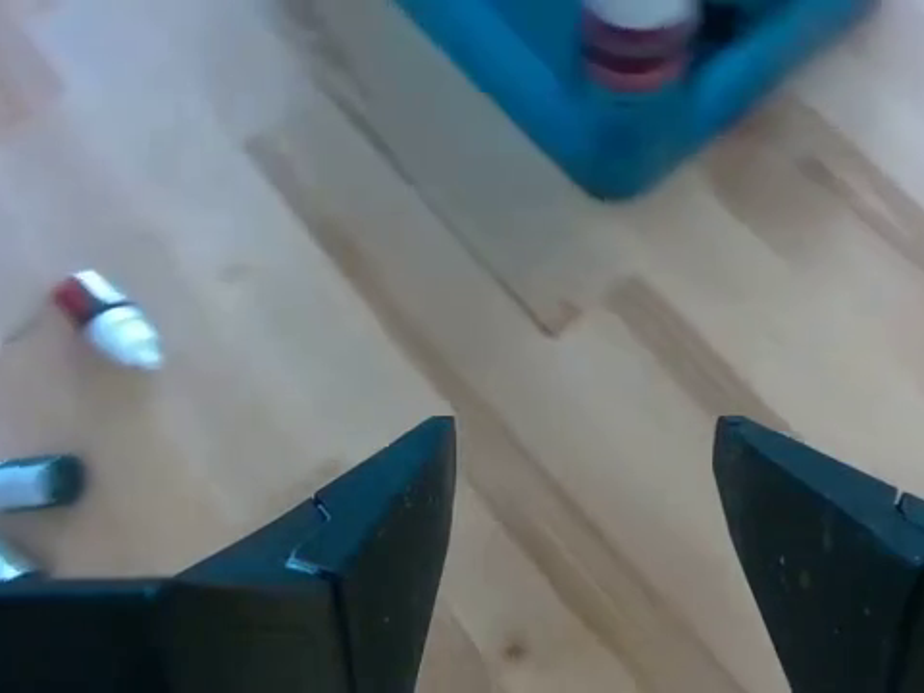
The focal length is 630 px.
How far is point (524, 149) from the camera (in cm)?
26.2
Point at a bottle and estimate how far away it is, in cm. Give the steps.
Position in the image: (116, 328)
Opposite edges: (90, 341), (132, 304)
Apparent span = √((132 − 90)² + (341 − 304)²) = 56 px
Real span ≈ 2.0 cm
Distance = focal length × real span ÷ apparent span = 630 × 2.0 ÷ 56 = 22.5 cm
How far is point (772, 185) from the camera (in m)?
0.251
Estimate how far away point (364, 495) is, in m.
0.076
